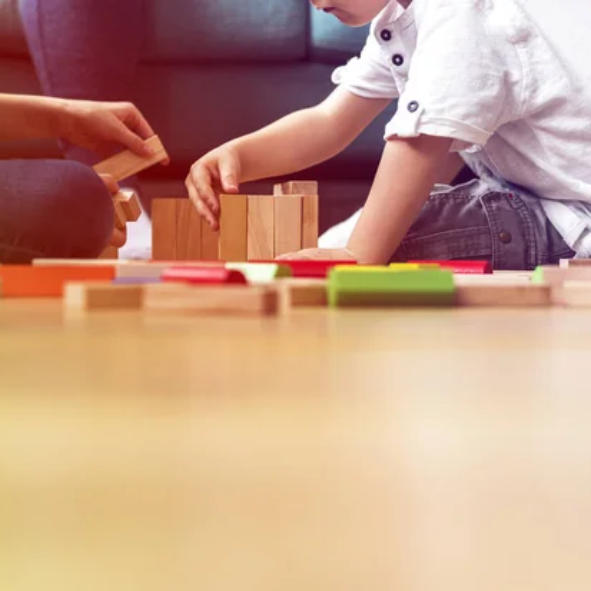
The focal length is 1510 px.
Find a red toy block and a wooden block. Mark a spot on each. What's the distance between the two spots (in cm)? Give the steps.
Red toy block: pixel (47, 278), depth ≈ 121.3 cm
Wooden block: pixel (215, 299), depth ≈ 106.1 cm
Difference across the image ≈ 13.4 cm
Depth difference = 121.3 - 106.1 = 15.2 cm
Straight-line distance = sqrt(difference across the image^2 + depth difference^2) = sqrt(13.4^2 + 15.2^2) = 20.3 cm
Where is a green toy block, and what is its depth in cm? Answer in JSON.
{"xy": [391, 288], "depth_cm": 113.4}
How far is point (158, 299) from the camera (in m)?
1.071
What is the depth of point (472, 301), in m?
1.149
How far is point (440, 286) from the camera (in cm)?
113.9
